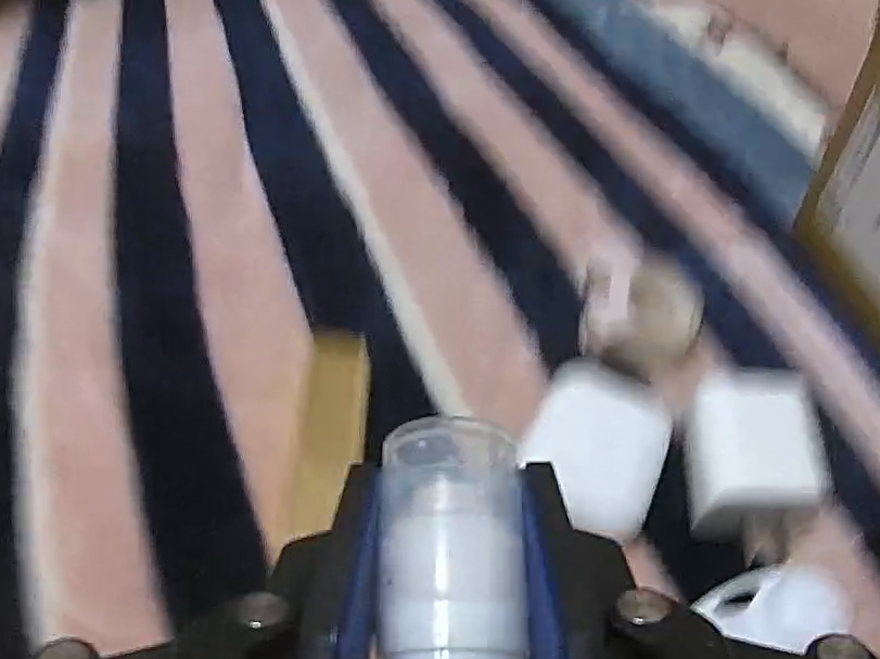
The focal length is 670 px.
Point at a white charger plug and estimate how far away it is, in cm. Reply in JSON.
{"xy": [757, 461], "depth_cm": 18.2}
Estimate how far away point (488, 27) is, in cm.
39.9
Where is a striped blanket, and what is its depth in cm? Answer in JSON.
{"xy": [104, 271], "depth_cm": 23.3}
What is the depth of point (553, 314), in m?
0.24
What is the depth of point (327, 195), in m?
0.27
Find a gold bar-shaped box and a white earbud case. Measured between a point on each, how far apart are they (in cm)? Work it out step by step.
Gold bar-shaped box: at (327, 423), depth ≈ 18.9 cm
White earbud case: at (595, 461), depth ≈ 18.8 cm
Difference across the image ≈ 7.9 cm
Depth difference = 18.9 − 18.8 = 0.1 cm
Distance = √(difference across the image² + depth difference²) = √(7.9² + 0.1²) = 7.9 cm
